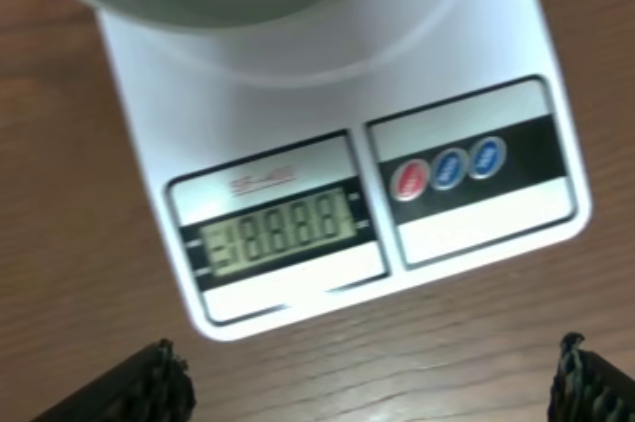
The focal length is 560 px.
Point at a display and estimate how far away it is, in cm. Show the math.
Pixel: (291, 227)
Edges: (206, 253), (350, 209)
Size in pixels = √((350 - 206)² + (253 - 209)²) = 151 px
Real size ≈ 5.3 cm
Distance from the camera = focal length · real size / size in pixels = 560 · 5.3 / 151 = 19.7 cm
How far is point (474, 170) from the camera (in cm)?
20.2
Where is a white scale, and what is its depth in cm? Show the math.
Pixel: (357, 142)
Edges: (142, 169), (549, 44)
Size in pixels = √((549 - 142)² + (169 - 44)²) = 426 px
Real size ≈ 15.0 cm
Distance from the camera = focal length · real size / size in pixels = 560 · 15.0 / 426 = 19.7 cm
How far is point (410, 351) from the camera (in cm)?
21.7
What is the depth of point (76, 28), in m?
0.22
